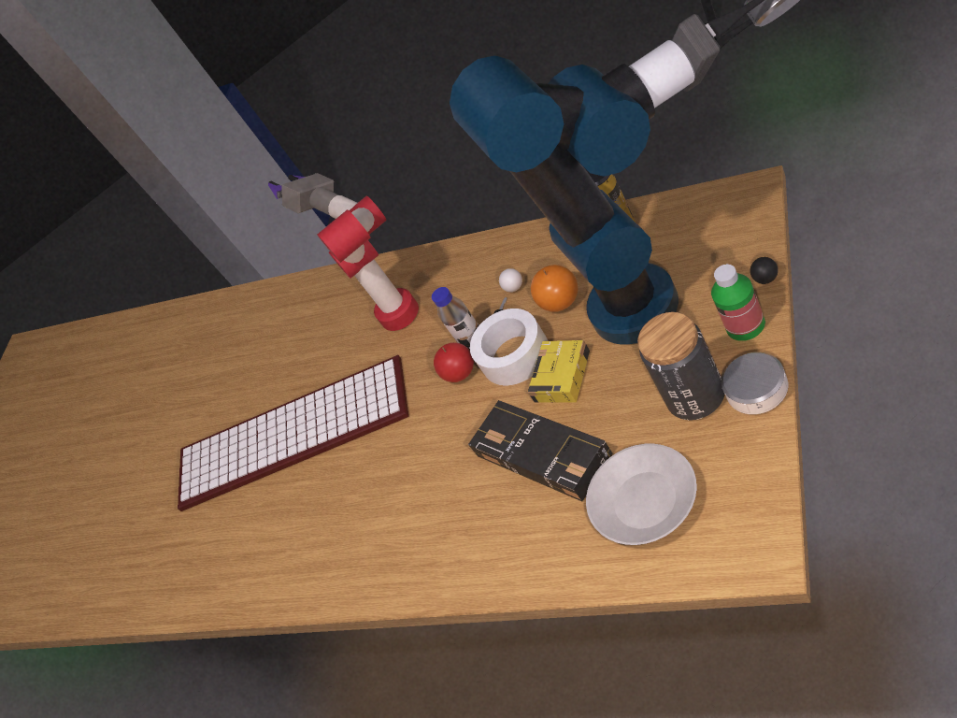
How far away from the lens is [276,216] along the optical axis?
2705mm

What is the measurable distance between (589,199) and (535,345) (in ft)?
0.940

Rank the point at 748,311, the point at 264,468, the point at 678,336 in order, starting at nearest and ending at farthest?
the point at 678,336 → the point at 748,311 → the point at 264,468

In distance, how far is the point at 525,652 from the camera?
2225mm

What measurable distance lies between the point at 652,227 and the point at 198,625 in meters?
0.952

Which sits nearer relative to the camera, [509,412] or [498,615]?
[498,615]

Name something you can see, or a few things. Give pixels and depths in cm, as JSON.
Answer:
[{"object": "bottle", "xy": [736, 304], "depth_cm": 148.0}, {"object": "can", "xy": [754, 383], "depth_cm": 144.8}]

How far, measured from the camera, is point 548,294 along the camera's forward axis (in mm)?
1679

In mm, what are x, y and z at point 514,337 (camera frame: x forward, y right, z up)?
(1734, 58, 35)

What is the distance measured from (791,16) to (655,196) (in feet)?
5.102

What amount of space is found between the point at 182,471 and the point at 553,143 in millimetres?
918

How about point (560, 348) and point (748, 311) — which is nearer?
point (748, 311)

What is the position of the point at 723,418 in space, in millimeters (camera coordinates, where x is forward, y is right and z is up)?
(1479, 337, -81)

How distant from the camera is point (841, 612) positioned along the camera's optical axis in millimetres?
2000

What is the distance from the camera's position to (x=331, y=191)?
2011 millimetres

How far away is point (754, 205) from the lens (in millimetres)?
1685

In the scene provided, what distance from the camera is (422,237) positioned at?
3155 mm

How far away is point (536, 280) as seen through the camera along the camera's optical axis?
5.558 feet
